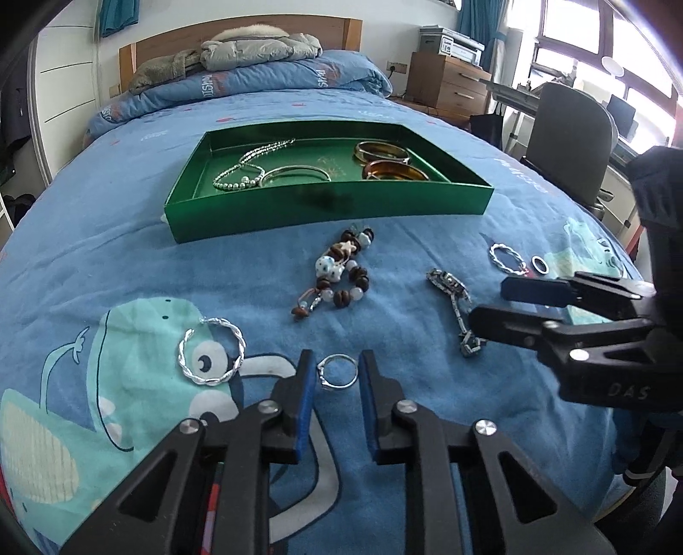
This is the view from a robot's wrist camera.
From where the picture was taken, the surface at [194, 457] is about 5.2 centimeters away.
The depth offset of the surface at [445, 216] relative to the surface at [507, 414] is 11.1 centimeters.
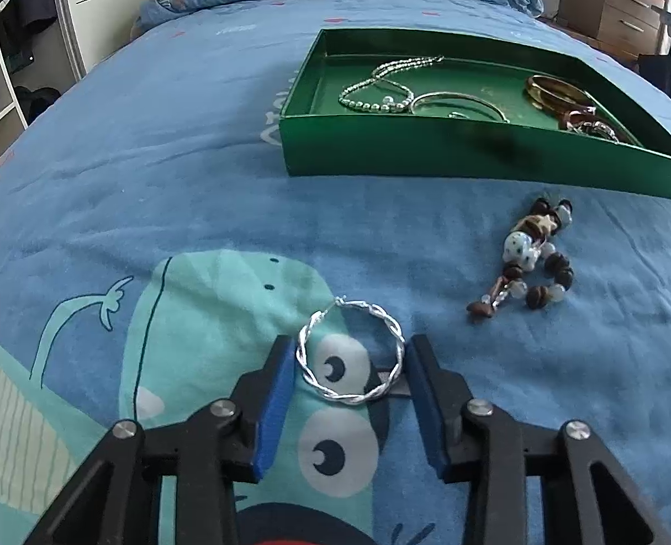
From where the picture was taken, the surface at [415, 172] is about 16.8 centimeters away.
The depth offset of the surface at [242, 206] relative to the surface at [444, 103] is -5.6 centimeters.
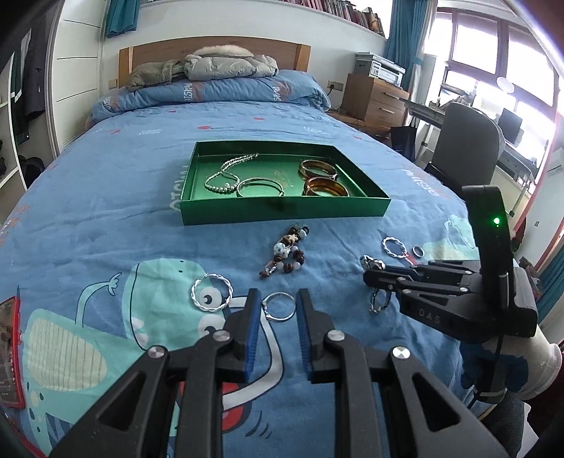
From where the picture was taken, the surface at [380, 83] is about 133.8 centimeters away.
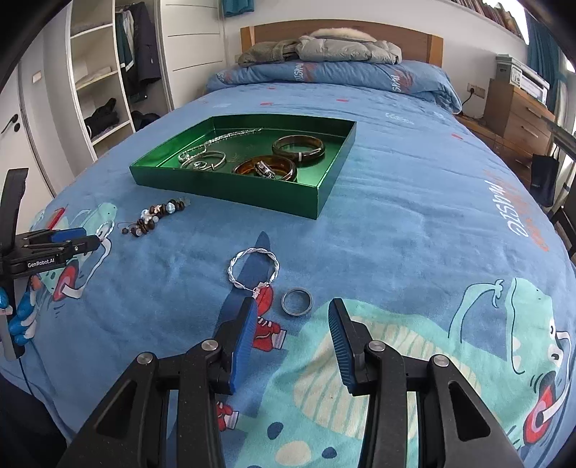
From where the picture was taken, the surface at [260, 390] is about 11.0 centimeters away.
